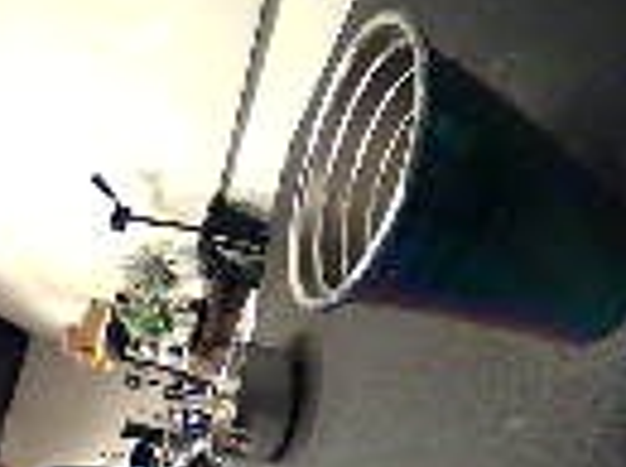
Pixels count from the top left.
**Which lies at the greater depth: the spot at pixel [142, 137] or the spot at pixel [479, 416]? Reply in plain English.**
The spot at pixel [142, 137] is more distant.

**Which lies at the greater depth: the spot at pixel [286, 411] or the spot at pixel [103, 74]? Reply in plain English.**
The spot at pixel [103, 74] is more distant.

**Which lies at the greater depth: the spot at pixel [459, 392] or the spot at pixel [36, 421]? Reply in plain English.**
The spot at pixel [36, 421] is more distant.

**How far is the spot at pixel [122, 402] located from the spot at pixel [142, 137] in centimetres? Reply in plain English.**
I'd say 480 centimetres.

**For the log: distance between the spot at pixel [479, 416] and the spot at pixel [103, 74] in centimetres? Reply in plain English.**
I'd say 99 centimetres.

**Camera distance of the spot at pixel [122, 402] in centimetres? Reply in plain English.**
About 440 centimetres from the camera.

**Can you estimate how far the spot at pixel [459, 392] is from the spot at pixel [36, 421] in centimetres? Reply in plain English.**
approx 592 centimetres

